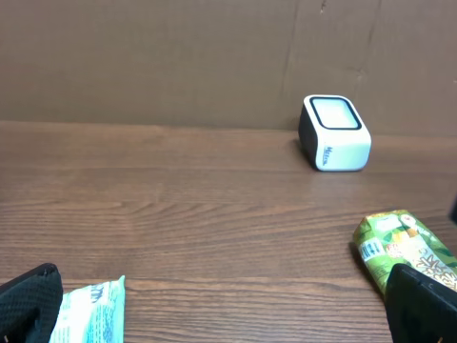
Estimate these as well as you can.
The barcode is positioned to the gripper's right.
Measured against the claw, the green packet @ 393,238 lies right.
The camera is separated from the green packet @ 393,238 by 30.6 cm.
